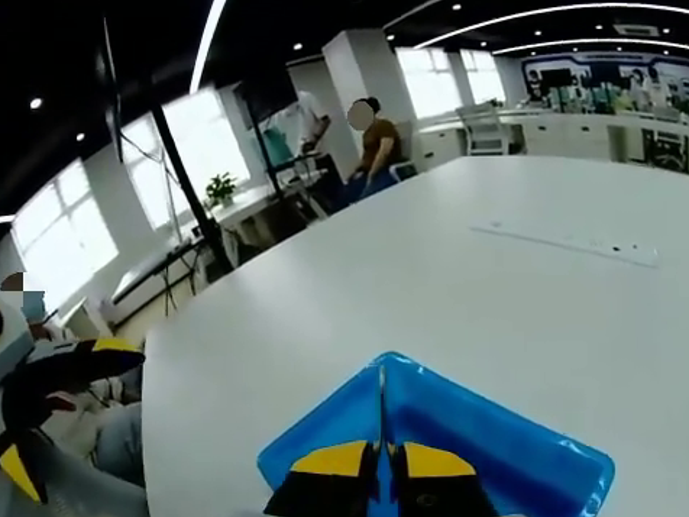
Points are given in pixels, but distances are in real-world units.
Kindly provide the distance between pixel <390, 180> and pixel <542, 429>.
That's roughly 2.042 m.
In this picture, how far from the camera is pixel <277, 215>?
2.551 m or so.
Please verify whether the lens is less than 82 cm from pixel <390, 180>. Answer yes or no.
no
